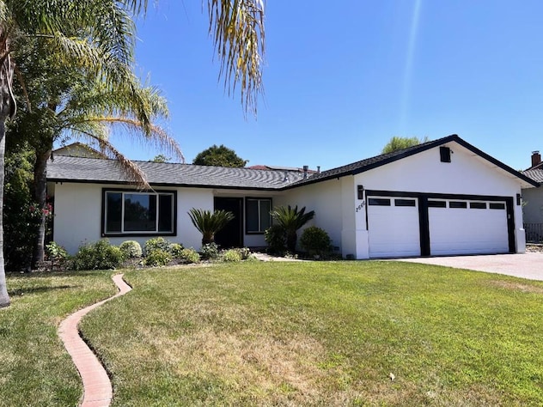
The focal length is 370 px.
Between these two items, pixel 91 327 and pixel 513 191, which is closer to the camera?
pixel 91 327

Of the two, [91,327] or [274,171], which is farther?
[274,171]

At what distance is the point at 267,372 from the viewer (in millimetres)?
3594

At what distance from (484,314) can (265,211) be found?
13723 millimetres

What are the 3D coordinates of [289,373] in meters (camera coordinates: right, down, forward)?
(0.17, 1.64, 3.56)

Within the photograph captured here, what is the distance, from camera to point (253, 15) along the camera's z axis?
3.13m

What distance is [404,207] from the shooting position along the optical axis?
14.8m

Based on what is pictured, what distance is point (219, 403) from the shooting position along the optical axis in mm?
3001

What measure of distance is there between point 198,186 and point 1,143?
8.98 meters

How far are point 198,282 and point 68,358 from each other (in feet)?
13.7

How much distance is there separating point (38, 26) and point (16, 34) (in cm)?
66

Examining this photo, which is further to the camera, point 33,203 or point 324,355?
point 33,203

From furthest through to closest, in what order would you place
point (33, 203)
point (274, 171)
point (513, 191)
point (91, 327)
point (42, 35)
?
point (274, 171)
point (513, 191)
point (33, 203)
point (42, 35)
point (91, 327)

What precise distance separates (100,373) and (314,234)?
1117 centimetres

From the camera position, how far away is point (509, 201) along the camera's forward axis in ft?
56.3

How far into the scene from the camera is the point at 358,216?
44.7 feet

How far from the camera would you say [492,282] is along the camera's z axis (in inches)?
318

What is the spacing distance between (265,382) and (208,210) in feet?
39.7

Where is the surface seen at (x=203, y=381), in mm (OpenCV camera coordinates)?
(-627, 1633, 3377)

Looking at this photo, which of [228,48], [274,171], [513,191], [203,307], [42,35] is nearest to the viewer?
[228,48]

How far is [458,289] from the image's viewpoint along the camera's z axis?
7.26m

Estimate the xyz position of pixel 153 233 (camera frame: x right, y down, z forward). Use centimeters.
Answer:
(-474, 122, 1476)

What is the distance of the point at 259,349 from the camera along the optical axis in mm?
4156
